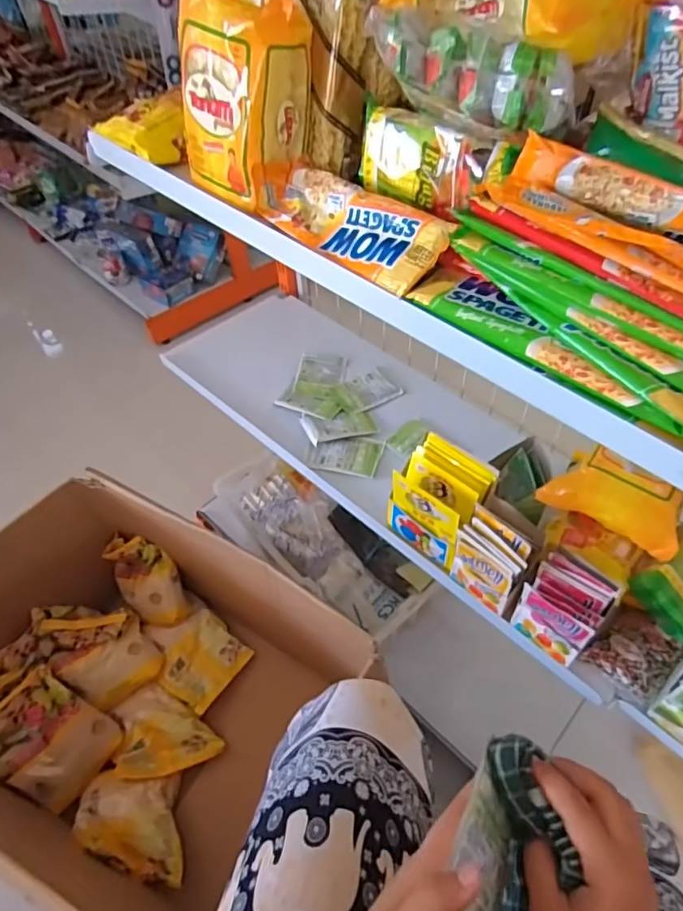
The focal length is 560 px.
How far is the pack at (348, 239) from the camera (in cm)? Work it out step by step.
Endpoints: (265, 175), (443, 253)
Real size ≈ 18.8 cm
Apparent size = √((443 - 265)² + (253 - 175)²) = 194 px
Distance = focal length · real size / apparent size = 560 · 18.8 / 194 = 54.3 cm
